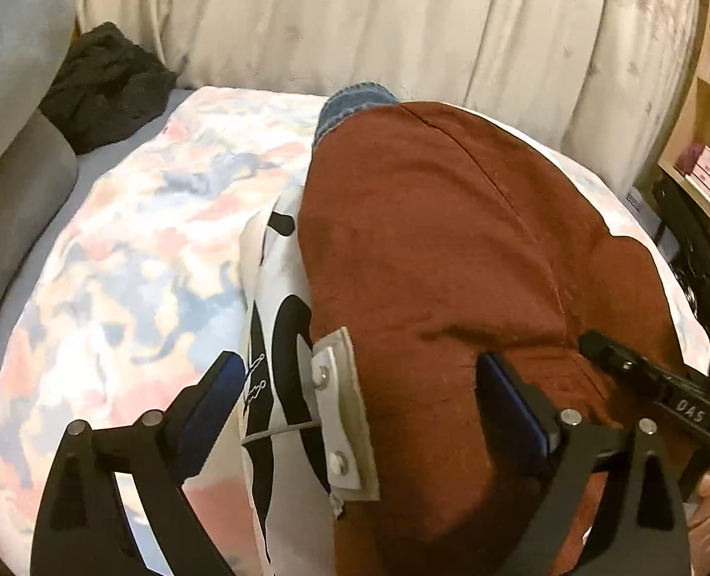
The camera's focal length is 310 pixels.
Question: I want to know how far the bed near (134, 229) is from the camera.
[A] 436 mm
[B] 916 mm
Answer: A

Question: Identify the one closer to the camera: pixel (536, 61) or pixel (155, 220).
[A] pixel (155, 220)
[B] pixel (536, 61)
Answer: A

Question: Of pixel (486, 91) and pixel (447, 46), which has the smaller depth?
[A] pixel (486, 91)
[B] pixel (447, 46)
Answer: B

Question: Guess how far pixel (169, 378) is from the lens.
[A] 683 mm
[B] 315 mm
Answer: B

